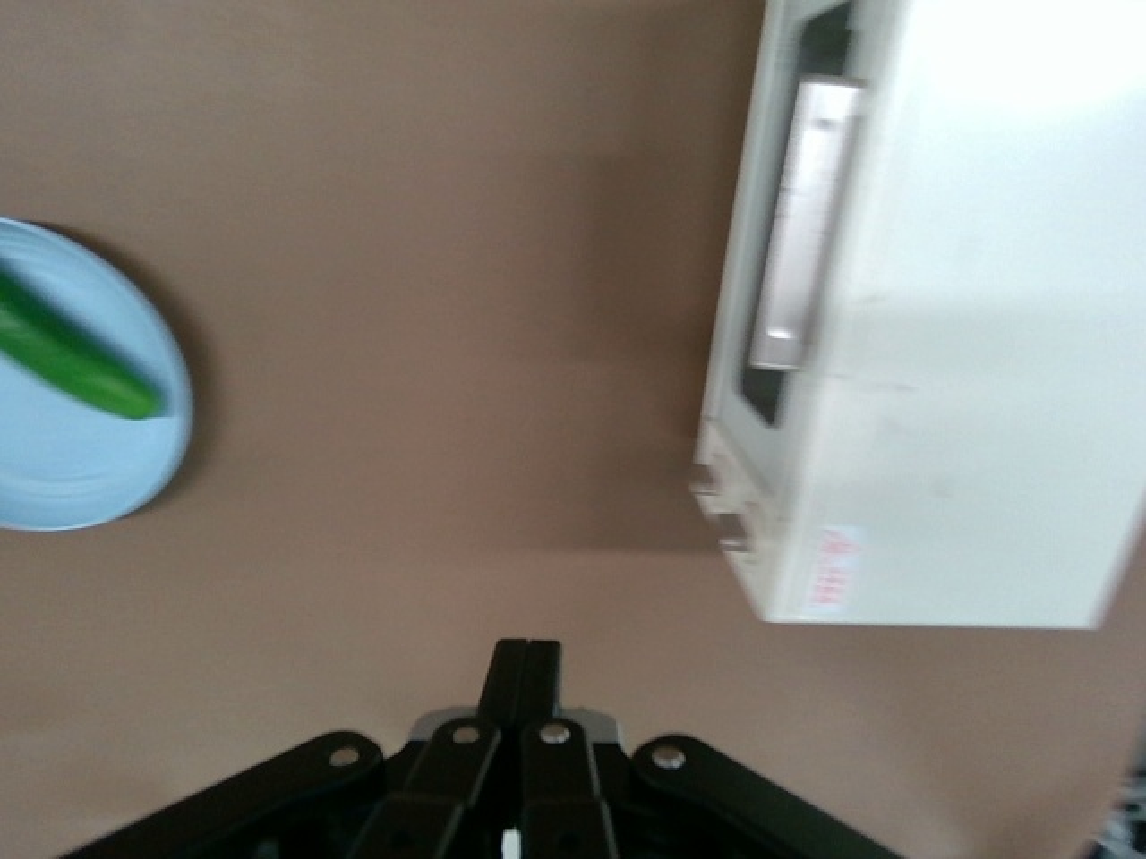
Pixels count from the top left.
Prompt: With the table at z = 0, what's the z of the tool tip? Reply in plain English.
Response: The tips are 384 millimeters up.

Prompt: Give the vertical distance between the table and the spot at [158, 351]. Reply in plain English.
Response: It's 16 millimeters up.

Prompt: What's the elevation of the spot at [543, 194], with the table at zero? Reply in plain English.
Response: It's 0 millimeters up.

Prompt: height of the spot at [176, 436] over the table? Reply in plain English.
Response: Its height is 20 millimeters.

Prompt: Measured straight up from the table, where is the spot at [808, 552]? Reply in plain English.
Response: It's 206 millimeters up.

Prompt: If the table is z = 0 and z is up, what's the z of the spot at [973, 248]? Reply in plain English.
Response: Its height is 209 millimeters.

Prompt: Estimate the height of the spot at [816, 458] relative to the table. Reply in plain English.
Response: It's 206 millimeters up.

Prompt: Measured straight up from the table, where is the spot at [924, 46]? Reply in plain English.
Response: It's 208 millimeters up.

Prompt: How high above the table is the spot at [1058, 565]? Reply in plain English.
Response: Its height is 207 millimeters.

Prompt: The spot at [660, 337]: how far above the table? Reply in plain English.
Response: It's 0 millimeters up.

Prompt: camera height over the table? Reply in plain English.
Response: It's 509 millimeters up.

